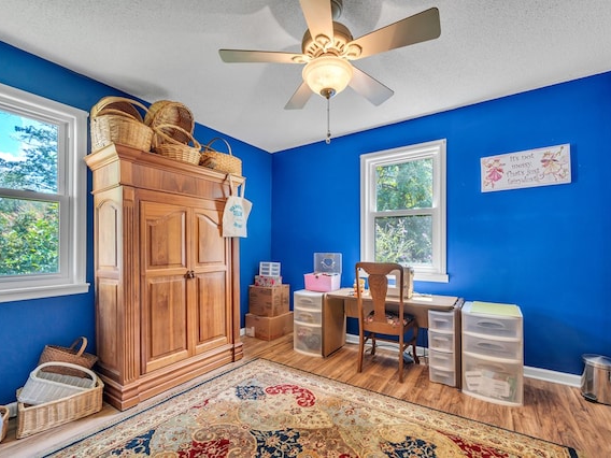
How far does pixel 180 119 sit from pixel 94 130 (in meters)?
0.62

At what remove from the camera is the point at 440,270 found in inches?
112

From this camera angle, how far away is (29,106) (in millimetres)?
2152

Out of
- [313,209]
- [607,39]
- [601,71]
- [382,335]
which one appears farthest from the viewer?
[313,209]

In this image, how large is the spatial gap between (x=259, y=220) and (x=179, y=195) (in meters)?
1.64

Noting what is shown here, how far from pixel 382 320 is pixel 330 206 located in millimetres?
1597

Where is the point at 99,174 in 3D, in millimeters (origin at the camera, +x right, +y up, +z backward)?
(-1535, 407, -2285)

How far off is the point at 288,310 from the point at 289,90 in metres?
2.56

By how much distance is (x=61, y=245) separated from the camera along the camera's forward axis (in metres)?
2.30

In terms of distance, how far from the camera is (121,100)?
216 cm

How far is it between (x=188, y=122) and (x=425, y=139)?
228cm

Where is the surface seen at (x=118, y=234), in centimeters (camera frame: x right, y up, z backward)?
(-130, -4, -213)

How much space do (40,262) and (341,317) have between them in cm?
263

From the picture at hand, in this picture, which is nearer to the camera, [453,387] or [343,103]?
[453,387]

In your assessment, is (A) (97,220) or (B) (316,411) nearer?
(B) (316,411)

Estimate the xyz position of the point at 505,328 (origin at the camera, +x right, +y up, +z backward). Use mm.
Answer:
(1458, -725, -2072)

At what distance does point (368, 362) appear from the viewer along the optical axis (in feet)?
9.18

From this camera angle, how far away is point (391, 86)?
7.98ft

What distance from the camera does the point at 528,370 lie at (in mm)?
2399

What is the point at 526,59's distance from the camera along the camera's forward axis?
2.03m

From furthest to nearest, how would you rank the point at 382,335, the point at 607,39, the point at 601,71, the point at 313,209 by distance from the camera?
the point at 313,209 → the point at 382,335 → the point at 601,71 → the point at 607,39

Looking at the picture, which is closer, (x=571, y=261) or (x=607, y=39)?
(x=607, y=39)

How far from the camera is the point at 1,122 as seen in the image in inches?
82.4
